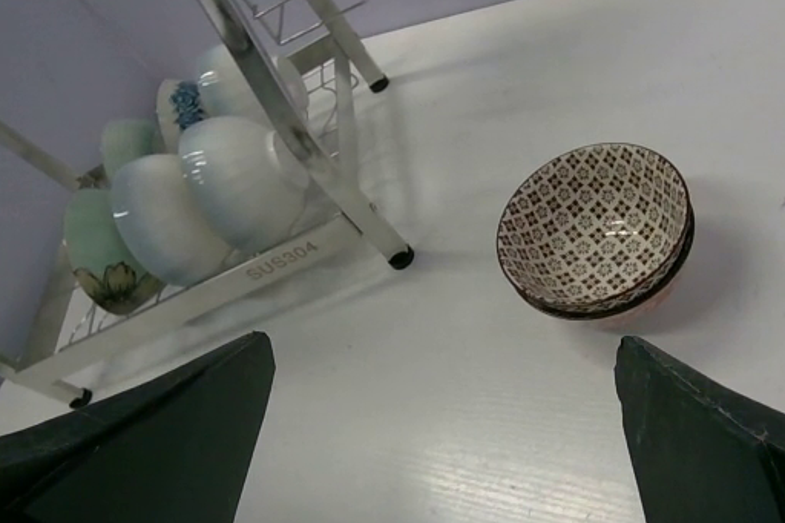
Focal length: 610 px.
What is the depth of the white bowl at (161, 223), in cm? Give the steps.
True span ≈ 11.1 cm
Edge pixels: (130, 164), (200, 282)
Apparent span = √((200 − 130)² + (282 − 164)²) = 137 px
Distance from the camera = focal length × true span ÷ apparent span = 610 × 11.1 ÷ 137 = 49.4 cm
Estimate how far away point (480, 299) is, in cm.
45.7
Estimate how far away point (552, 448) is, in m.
0.37
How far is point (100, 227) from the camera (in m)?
0.51
